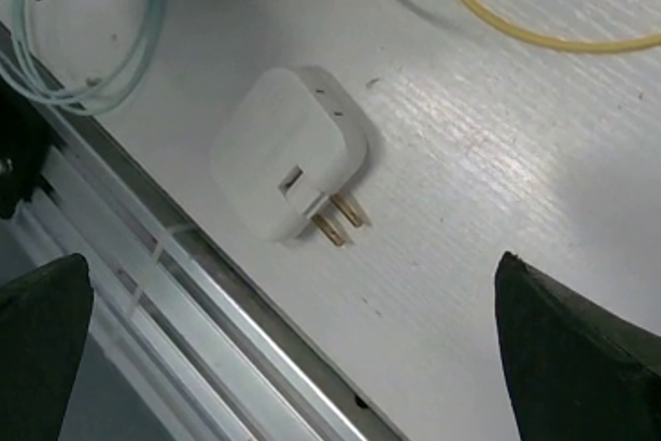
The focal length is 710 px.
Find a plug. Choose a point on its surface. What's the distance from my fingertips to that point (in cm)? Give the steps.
Where the fingertips would meet: at (288, 274), depth ≈ 14.9 cm
Plug: at (289, 149), depth ≈ 29.1 cm
Ahead = object depth - fingertip depth = 29.1 - 14.9 = 14.2 cm
Right of the fingertips ≈ -0.5 cm
Down from the fingertips ≈ -3.4 cm
Straight-line distance = √(ahead² + right² + down²) = √(14.2² + (-0.5)² + (-3.4)²) = 14.6 cm
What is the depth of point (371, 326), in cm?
29.2
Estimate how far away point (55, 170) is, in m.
0.413
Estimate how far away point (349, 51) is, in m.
0.288
